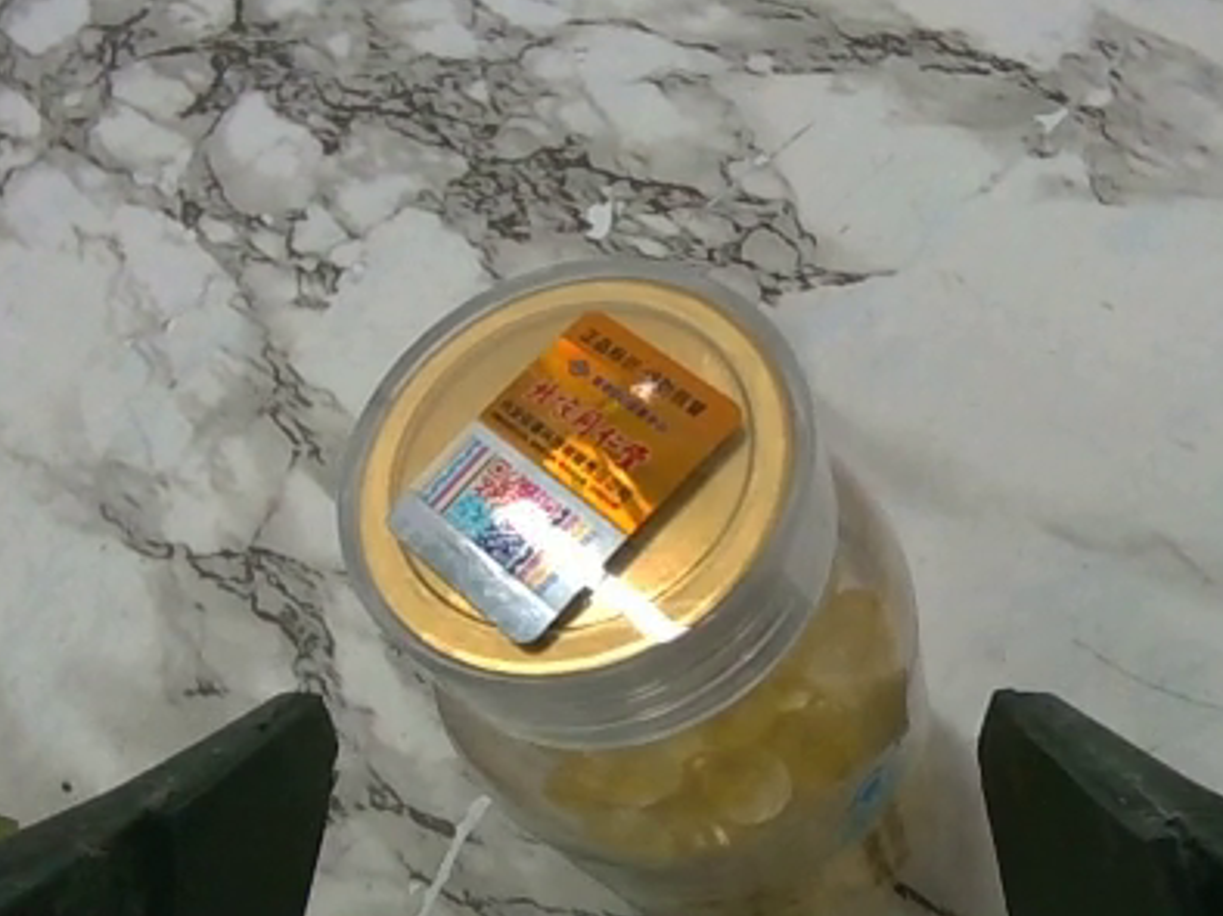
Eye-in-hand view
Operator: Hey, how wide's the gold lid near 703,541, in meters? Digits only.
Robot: 0.036
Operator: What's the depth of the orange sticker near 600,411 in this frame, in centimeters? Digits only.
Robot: 9.8
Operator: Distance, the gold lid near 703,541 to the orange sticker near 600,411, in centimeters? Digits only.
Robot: 1.5
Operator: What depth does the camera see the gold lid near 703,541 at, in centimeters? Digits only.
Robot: 9.2
